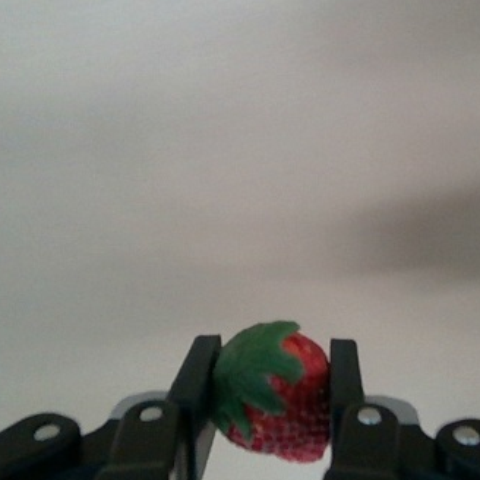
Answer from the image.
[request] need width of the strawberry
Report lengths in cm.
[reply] ~3 cm
